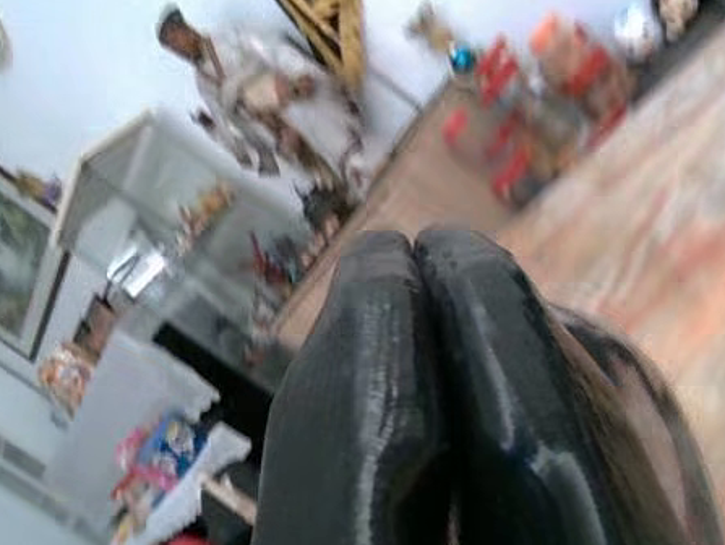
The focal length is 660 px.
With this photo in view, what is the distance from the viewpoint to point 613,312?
0.44 m

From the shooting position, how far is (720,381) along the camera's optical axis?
0.982 ft

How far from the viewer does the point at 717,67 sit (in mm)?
573

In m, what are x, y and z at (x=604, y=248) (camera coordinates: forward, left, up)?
(0.527, -0.194, 0.019)

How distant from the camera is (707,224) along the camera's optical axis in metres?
0.41

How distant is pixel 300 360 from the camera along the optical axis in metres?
0.07

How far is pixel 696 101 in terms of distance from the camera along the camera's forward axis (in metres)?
0.57

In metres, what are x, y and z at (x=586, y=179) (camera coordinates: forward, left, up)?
(0.694, -0.235, 0.098)

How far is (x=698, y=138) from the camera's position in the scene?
0.51 metres

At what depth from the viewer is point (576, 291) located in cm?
51.9

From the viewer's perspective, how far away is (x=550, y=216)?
71.5cm
